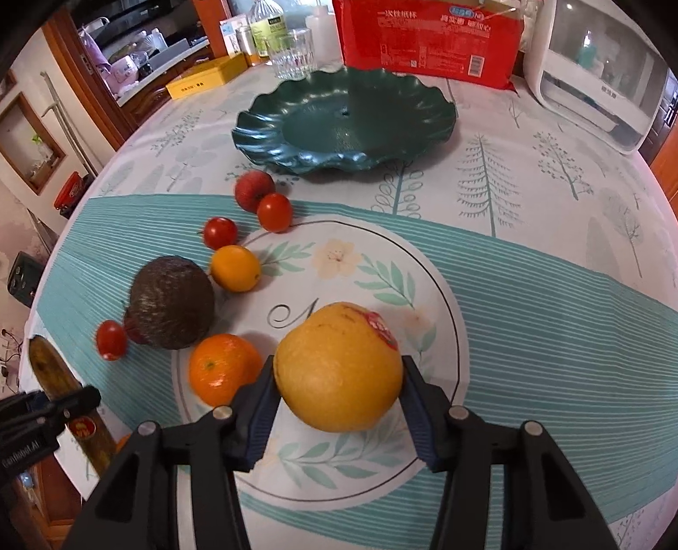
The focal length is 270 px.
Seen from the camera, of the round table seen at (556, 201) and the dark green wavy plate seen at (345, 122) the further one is the dark green wavy plate.
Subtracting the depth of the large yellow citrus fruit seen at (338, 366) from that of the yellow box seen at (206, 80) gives 0.321m.
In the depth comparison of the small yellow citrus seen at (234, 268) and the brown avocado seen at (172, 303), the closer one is the brown avocado.
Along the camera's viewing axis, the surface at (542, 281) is 0.159m out.
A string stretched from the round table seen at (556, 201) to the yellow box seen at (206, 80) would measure 0.640m.
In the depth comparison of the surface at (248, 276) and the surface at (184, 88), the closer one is the surface at (248, 276).
